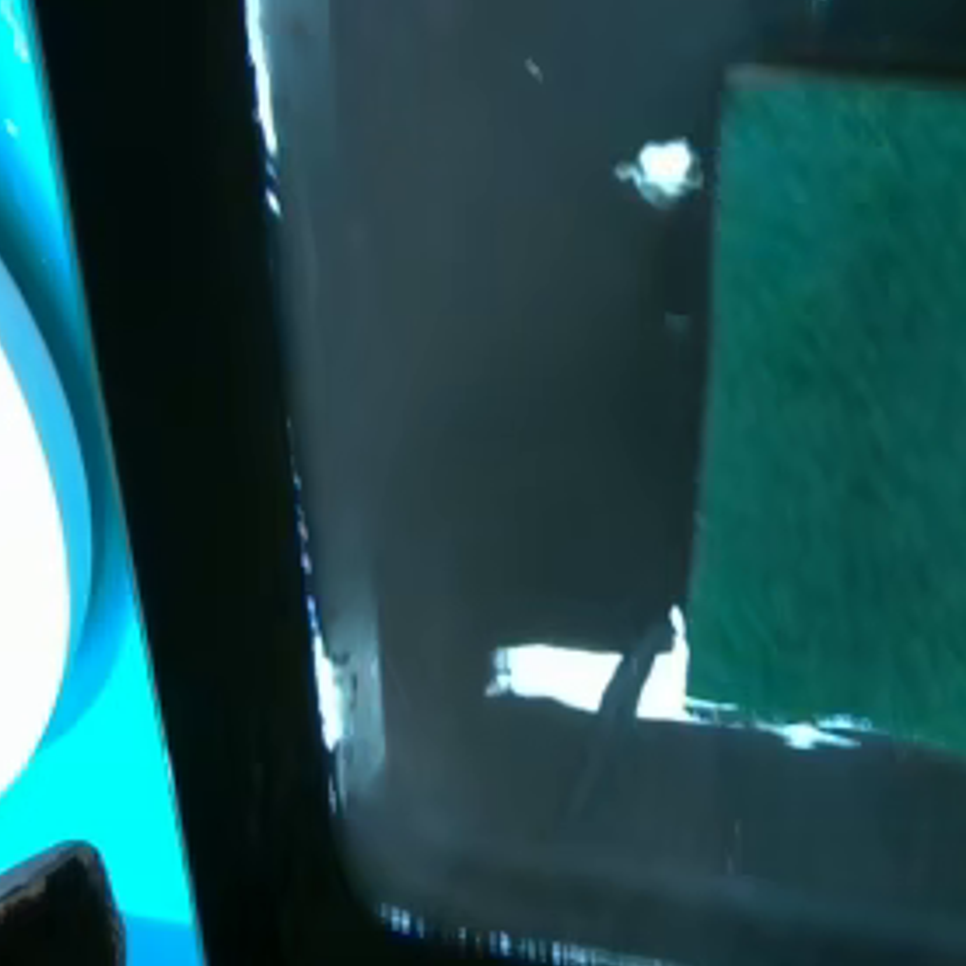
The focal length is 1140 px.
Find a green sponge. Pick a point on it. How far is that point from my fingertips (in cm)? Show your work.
Where the fingertips would meet: at (652, 910), depth ≈ 9.5 cm
Green sponge: at (950, 218), depth ≈ 13.8 cm
Forward = object depth - fingertip depth = 13.8 - 9.5 = 4.3 cm
Right of the fingertips ≈ 3.6 cm
Down from the fingertips ≈ -6.8 cm
Total distance = √(forward² + right² + down²) = √(4.3² + 3.6² + (-6.8)²) = 8.8 cm
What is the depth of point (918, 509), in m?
0.155
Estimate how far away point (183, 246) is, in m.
0.172
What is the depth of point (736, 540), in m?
0.162
